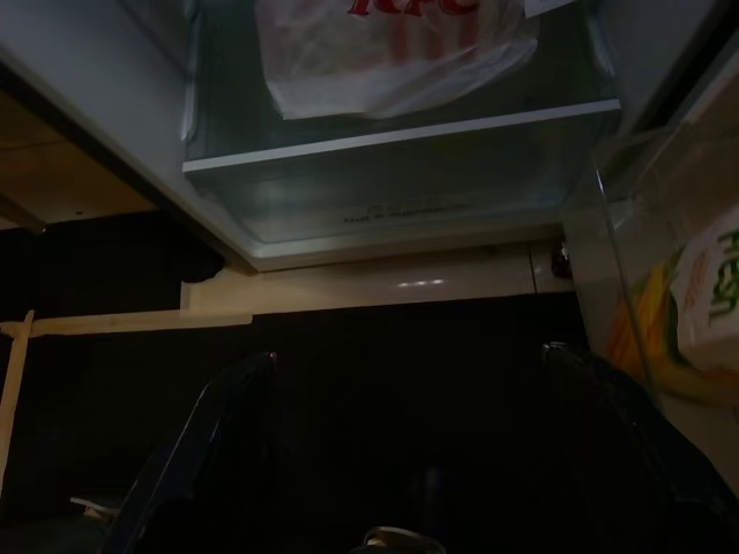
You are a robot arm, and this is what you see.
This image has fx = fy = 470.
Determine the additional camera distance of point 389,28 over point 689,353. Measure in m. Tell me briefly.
The distance from the camera to point 389,28 exceeds that to point 689,353 by 0.167 metres.
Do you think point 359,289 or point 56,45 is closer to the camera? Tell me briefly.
Looking at point 359,289 and point 56,45, what sits nearer the lens is point 56,45.
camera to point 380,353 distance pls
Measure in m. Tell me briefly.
From where the picture was taken, point 380,353 is about 0.626 metres away.
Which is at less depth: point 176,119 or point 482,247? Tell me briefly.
Depth-wise, of point 176,119 and point 482,247, the nearer is point 176,119.
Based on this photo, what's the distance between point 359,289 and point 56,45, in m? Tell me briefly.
The distance from point 359,289 to point 56,45 is 0.434 metres.
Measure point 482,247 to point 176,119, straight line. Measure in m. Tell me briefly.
Point 482,247 and point 176,119 sit about 0.412 metres from each other.
